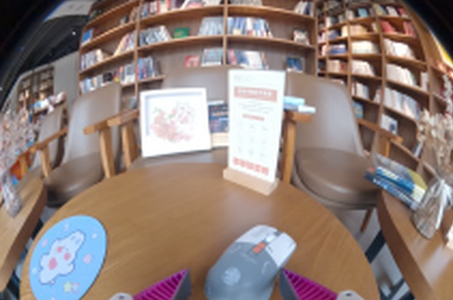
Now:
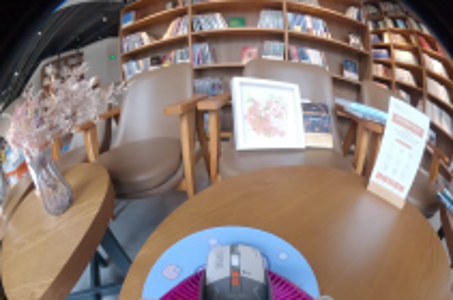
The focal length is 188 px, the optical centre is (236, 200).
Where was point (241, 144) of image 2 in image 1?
[147, 152]
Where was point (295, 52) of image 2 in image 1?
[233, 56]
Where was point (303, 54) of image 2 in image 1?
[241, 57]
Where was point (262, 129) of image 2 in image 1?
[168, 136]
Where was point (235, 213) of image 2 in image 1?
[86, 207]
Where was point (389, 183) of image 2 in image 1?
[249, 167]
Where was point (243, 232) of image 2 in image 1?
[82, 220]
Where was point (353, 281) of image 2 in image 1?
[135, 265]
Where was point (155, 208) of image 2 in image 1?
hidden
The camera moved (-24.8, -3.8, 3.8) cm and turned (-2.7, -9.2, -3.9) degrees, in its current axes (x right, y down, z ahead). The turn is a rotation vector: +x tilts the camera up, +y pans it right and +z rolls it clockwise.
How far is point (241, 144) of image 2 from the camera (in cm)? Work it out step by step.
Same point in image 1: (147, 152)
Lens distortion: too large to triangulate
Depth ≈ 66.8 cm
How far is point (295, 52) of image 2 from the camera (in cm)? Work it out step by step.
Same point in image 1: (233, 56)
Lens distortion: too large to triangulate
Depth ≈ 118.8 cm
